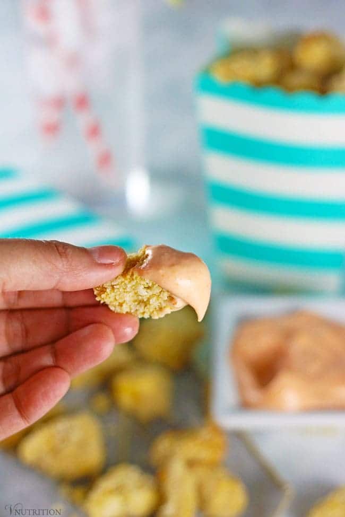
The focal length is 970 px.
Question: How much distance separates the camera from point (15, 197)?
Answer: 22.0 inches

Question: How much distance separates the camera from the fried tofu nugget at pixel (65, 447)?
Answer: 16.8 inches

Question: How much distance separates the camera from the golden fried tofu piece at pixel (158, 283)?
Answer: 12.3 inches

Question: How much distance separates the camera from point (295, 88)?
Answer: 18.8 inches

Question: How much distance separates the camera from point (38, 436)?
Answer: 16.9 inches

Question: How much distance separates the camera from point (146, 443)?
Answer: 17.3 inches

